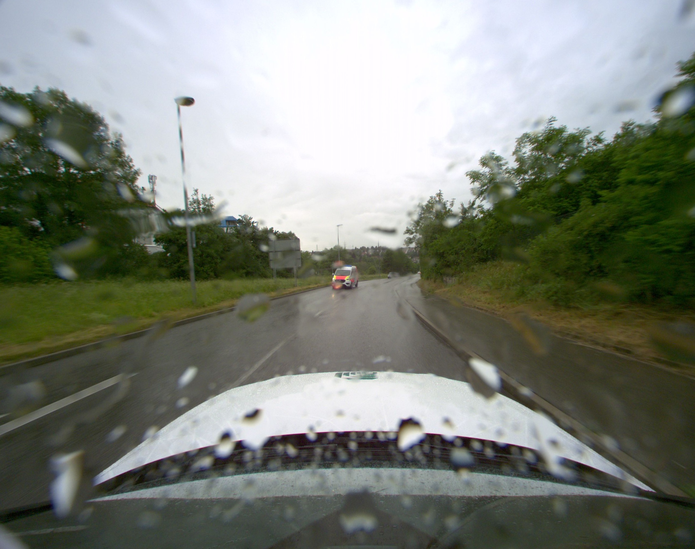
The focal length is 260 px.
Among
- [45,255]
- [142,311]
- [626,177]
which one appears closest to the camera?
[626,177]

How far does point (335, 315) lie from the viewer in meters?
9.70

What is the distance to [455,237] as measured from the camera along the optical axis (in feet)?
61.0

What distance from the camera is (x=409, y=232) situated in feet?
123

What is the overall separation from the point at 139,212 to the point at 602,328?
30.0 meters

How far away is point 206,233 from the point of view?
97.2 feet

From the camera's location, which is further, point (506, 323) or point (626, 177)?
point (506, 323)

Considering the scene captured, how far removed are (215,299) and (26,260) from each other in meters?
11.2

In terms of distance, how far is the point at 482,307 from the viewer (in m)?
9.56

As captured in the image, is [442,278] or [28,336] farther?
[442,278]

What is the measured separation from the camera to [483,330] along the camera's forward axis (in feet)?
20.6

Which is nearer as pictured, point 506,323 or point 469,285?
point 506,323

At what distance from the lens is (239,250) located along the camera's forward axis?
1484 inches

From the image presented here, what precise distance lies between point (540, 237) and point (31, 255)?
23736mm

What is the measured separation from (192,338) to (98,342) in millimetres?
1669

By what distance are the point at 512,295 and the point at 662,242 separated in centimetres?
478

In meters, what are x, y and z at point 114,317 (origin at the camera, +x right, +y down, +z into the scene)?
(-6.81, 1.25, 7.43)

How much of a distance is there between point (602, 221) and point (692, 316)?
9.77ft

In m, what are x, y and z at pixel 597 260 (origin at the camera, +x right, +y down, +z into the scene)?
(6.26, -0.32, 6.63)

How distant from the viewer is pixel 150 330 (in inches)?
262

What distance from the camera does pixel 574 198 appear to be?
1155 centimetres

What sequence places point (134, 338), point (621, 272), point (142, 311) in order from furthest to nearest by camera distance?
point (142, 311) → point (134, 338) → point (621, 272)

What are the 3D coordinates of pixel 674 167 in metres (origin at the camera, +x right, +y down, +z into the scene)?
(5.55, -1.80, 4.48)
